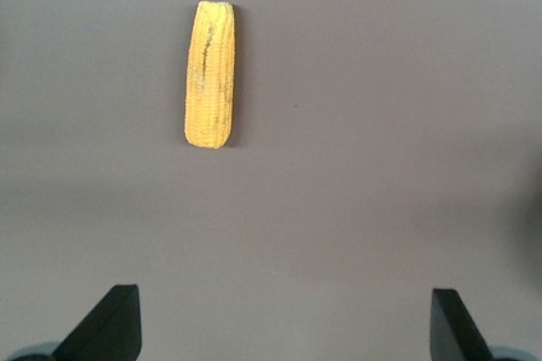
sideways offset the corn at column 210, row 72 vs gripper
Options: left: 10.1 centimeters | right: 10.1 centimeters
left: 10.1 centimeters
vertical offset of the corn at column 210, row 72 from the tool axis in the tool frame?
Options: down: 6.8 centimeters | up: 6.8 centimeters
up: 6.8 centimeters
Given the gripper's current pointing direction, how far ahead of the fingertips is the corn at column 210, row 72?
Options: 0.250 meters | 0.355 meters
0.355 meters
